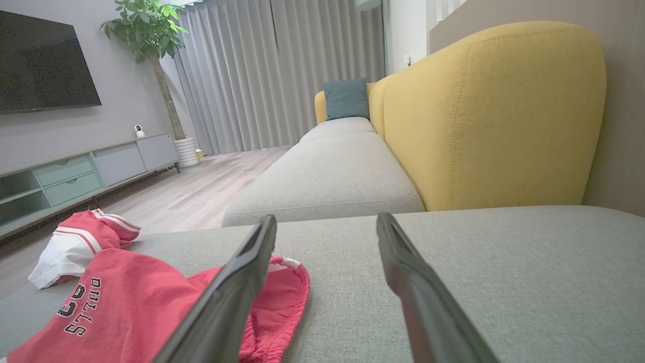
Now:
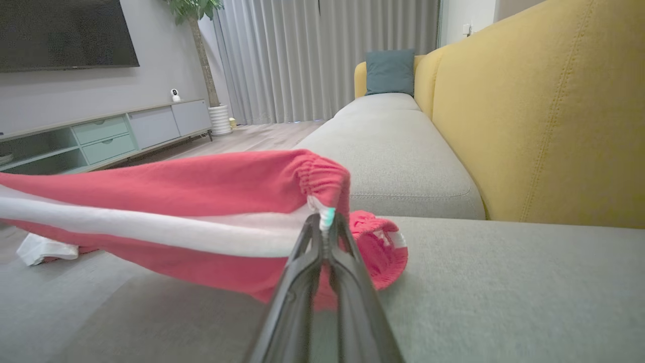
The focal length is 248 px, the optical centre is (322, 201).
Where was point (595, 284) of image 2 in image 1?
[476, 239]
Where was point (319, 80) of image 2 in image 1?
[282, 109]
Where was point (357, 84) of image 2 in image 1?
[318, 111]
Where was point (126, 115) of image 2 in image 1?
[90, 153]
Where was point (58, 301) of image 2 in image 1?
hidden
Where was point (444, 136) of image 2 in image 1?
[394, 152]
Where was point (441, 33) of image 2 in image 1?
[388, 62]
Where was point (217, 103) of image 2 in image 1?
[183, 135]
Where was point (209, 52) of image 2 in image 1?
[172, 88]
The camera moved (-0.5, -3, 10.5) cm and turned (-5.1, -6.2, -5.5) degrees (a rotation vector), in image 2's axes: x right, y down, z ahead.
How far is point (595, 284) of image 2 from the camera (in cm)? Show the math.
In image 1: (476, 239)
Lens distortion: too large to triangulate
Estimated depth ≈ 20.9 cm
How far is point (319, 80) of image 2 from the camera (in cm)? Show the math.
In image 1: (282, 109)
Lens distortion: small
With the camera's turn undone = (282, 109) rotated by (5.1, 6.2, 5.5) degrees = (318, 82)
Parallax in y = 82 - 80 = 2 px, too small to triangulate
Estimated depth ≈ 344.1 cm
